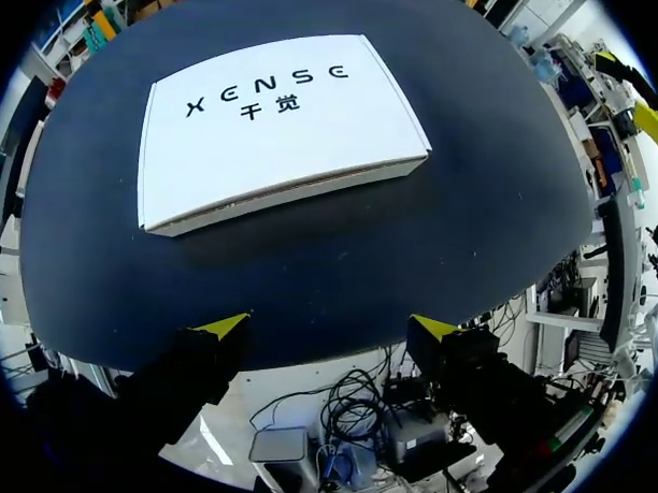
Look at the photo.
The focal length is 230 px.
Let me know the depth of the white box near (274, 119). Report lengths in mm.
120 millimeters
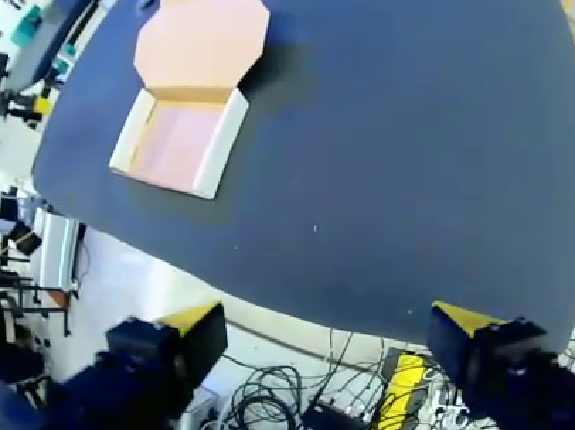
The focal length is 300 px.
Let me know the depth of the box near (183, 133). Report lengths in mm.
416 millimeters
